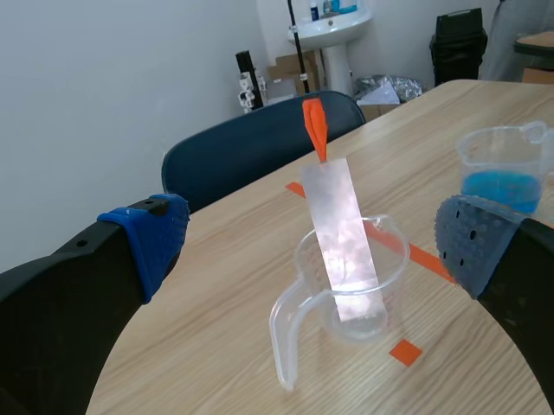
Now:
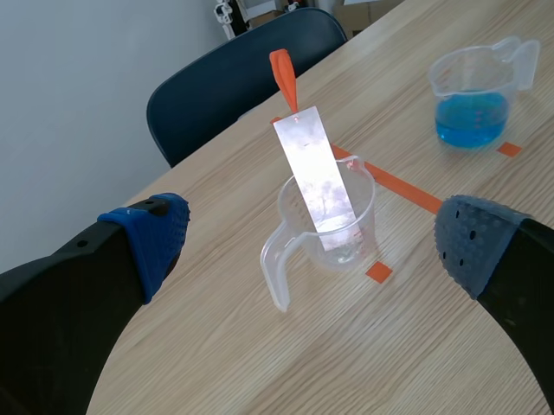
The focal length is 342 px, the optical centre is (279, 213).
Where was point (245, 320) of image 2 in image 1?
[239, 397]
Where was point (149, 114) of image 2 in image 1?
[164, 169]
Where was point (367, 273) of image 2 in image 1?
[391, 352]
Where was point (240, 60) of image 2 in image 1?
[261, 129]
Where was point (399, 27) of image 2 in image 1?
[416, 115]
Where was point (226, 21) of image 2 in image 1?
[248, 105]
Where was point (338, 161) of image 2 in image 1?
[363, 218]
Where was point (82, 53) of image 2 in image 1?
[111, 113]
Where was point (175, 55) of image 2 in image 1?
[196, 128]
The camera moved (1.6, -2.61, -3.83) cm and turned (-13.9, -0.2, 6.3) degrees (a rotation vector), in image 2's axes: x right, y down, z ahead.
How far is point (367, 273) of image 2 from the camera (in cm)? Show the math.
Same point in image 1: (391, 352)
Lens distortion: small
With the camera's turn undone = (391, 352) rotated by (13.9, 0.2, -6.3) degrees = (395, 251)
Shift in x = 395 - 367 = 28 px
Pixels from centre = 395 - 279 = 116 px
Depth = (focal length · move right - pixels from centre · move ahead) / shift = (342 · 1.6 - 116 · (-3.83)) / 28 = (547.2 - (-444.28)) / 28 = 991.48 / 28 = 35.4 cm
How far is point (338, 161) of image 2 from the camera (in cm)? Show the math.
Same point in image 1: (363, 218)
Lens distortion: small
With the camera's turn undone = (363, 218) rotated by (13.9, 0.2, -6.3) degrees = (362, 124)
Shift in y = 124 - 161 = -37 px
Pixels from centre = 124 - 213 = -89 px
Depth = (focal length · move down - pixels from centre · move ahead) / shift = (342 · (-2.61) - (-89) · (-3.83)) / (-37) = (-892.62 - 340.87) / (-37) = -1233.49 / (-37) = 33.3 cm
